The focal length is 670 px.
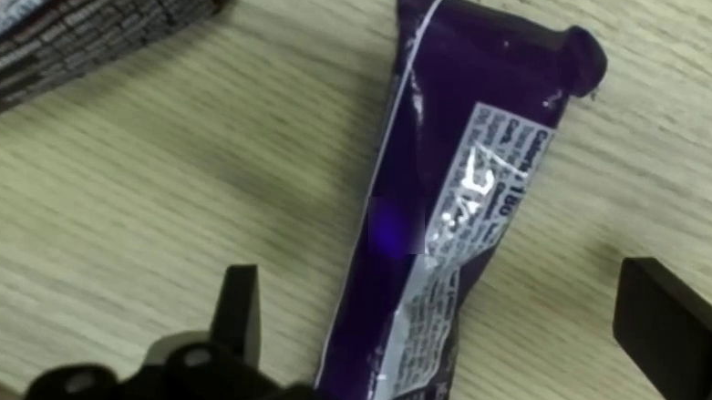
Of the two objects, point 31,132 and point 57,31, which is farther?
point 31,132

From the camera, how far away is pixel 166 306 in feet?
0.585

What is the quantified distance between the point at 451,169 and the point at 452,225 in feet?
0.040

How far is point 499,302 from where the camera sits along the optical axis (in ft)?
0.583

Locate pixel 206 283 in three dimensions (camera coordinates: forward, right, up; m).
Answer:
(0.177, -0.040, -0.023)

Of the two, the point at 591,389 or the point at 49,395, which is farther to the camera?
the point at 591,389

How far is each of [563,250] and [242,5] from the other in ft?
0.332

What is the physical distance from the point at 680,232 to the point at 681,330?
4.6 cm

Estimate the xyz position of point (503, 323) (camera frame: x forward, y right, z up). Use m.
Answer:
(0.179, 0.039, -0.033)

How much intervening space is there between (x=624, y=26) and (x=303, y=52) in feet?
0.248

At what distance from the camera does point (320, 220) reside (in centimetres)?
17.2

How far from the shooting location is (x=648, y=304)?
0.148 meters

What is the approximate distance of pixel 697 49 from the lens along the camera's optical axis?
0.533 ft

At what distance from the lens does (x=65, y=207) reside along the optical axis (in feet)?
0.563

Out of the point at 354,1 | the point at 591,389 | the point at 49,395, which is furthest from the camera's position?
the point at 591,389

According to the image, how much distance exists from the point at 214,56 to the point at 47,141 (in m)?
0.049

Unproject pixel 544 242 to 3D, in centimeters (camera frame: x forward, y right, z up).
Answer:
(17.4, 4.8, -1.1)

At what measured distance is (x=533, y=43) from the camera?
14.4cm

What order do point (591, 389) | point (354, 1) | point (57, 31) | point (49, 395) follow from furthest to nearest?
point (591, 389) > point (354, 1) > point (57, 31) > point (49, 395)

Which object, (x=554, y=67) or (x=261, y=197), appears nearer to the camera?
(x=554, y=67)

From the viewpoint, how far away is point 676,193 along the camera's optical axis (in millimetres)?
170

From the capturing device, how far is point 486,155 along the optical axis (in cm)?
14.4
